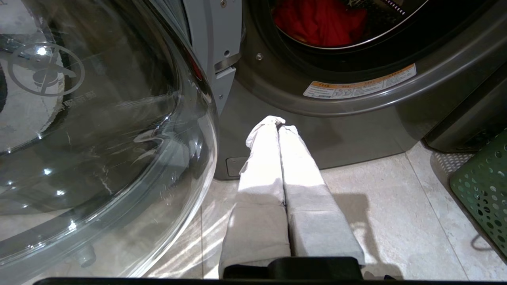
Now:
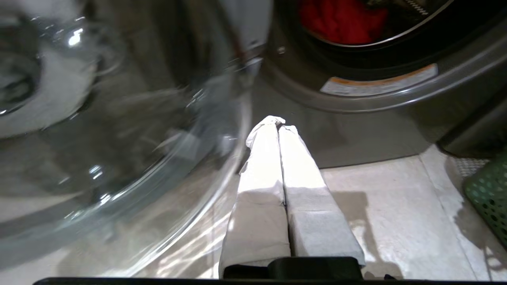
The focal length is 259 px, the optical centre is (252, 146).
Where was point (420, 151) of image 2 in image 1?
[407, 149]
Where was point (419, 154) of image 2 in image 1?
[405, 152]
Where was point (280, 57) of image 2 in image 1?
[258, 64]
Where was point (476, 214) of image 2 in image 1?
[463, 209]
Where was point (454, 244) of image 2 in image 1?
[443, 240]
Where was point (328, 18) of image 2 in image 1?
[308, 21]
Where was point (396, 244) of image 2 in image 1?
[385, 243]
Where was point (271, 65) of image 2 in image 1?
[249, 72]
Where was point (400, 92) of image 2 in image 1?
[382, 92]
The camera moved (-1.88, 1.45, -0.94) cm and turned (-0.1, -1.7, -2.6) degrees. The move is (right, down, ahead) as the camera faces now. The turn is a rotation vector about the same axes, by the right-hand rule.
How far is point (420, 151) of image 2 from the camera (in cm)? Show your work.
Same point in image 1: (407, 149)
Lens distortion: small
Without the rotation = (407, 149) rotated by (0.1, 1.7, 2.6) degrees = (417, 156)
Shift in y = 156 − 151 = 5 px, too small to triangulate
Depth ≈ 79.4 cm
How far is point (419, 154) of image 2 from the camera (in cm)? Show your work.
Same point in image 1: (405, 152)
Lens distortion: small
Without the rotation = (405, 152) rotated by (0.1, 1.7, 2.6) degrees = (415, 159)
Shift in y = 159 − 154 = 5 px, too small to triangulate
Depth ≈ 83.9 cm
